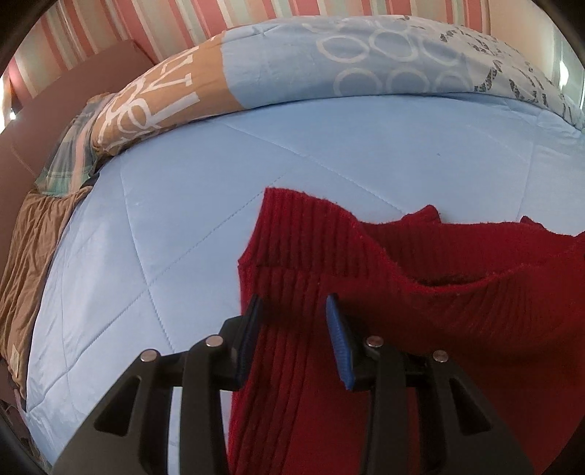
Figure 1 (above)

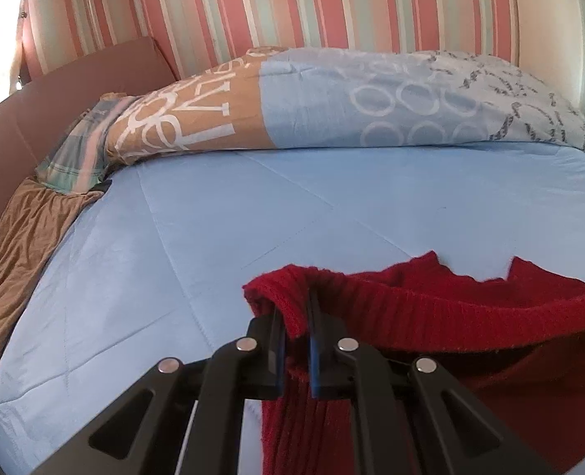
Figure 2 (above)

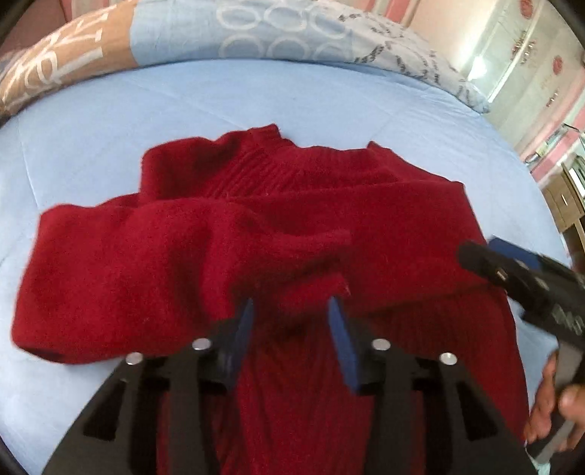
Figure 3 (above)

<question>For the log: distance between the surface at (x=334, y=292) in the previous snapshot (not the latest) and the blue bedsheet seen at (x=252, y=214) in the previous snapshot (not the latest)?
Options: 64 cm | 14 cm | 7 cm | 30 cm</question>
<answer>30 cm</answer>
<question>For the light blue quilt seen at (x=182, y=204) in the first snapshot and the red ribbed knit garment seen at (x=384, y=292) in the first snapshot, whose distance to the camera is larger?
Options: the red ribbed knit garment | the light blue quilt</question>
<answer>the light blue quilt</answer>
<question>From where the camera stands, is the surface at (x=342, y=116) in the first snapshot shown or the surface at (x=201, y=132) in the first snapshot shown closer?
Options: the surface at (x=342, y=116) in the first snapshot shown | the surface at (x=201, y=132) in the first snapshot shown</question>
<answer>the surface at (x=342, y=116) in the first snapshot shown</answer>
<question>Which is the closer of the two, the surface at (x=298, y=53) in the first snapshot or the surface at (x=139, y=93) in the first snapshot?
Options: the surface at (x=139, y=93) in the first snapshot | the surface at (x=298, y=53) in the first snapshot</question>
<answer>the surface at (x=298, y=53) in the first snapshot</answer>
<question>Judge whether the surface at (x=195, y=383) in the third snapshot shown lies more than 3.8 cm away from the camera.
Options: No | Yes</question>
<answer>Yes</answer>
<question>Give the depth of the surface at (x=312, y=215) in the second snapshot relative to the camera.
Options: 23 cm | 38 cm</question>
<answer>38 cm</answer>
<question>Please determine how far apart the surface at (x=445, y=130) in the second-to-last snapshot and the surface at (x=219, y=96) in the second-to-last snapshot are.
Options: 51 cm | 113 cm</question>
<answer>51 cm</answer>
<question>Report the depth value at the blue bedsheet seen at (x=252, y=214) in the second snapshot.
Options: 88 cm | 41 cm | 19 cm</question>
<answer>41 cm</answer>
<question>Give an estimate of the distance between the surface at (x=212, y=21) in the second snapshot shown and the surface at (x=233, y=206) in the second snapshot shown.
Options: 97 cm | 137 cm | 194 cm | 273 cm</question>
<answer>137 cm</answer>
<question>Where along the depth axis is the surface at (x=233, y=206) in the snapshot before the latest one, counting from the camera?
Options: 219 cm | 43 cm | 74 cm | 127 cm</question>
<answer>43 cm</answer>
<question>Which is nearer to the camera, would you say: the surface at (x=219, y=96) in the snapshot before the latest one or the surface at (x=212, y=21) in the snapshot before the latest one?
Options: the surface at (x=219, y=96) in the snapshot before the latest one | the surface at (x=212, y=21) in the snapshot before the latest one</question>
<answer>the surface at (x=219, y=96) in the snapshot before the latest one</answer>
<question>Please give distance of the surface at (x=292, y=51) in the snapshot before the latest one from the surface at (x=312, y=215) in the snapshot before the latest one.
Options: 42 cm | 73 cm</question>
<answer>73 cm</answer>
